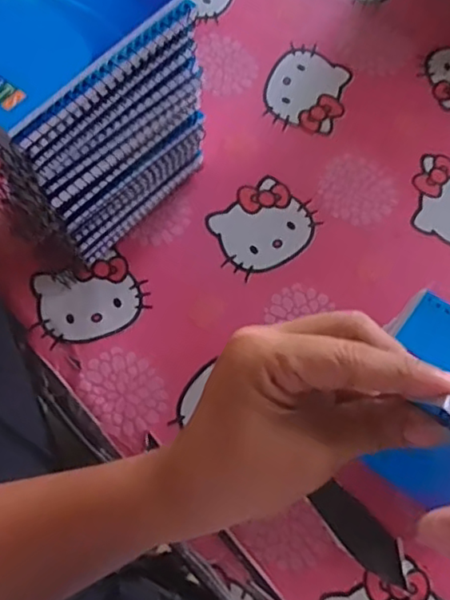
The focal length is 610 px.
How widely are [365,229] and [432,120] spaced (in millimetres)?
126

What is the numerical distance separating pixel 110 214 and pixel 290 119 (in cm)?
19.2

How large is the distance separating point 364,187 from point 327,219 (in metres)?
0.04

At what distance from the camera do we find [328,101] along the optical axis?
1.800 feet

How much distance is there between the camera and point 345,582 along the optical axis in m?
0.42

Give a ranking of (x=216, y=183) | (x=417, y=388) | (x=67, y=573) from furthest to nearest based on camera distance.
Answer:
(x=216, y=183)
(x=67, y=573)
(x=417, y=388)

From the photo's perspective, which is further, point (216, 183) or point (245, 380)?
point (216, 183)

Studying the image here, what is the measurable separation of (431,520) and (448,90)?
459 millimetres

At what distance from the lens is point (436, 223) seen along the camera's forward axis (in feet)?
1.69

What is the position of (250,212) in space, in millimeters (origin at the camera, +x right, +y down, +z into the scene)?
(21, -74, 512)

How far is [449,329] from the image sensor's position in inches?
15.29

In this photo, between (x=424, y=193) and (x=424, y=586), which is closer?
(x=424, y=586)

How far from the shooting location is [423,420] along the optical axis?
23.6 cm

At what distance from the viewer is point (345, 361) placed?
0.744 feet

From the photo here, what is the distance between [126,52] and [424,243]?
0.29m

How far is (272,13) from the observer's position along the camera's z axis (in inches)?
22.79

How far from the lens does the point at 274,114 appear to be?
0.54 meters

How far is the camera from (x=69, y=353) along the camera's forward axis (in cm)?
46.4

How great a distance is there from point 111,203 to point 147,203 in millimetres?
45

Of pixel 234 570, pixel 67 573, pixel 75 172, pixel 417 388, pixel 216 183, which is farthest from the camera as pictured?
pixel 216 183

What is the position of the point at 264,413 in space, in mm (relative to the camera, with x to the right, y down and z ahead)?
(15, 43, 234)

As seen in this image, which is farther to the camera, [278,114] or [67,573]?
[278,114]

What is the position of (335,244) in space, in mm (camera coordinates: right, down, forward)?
(91, -46, 505)
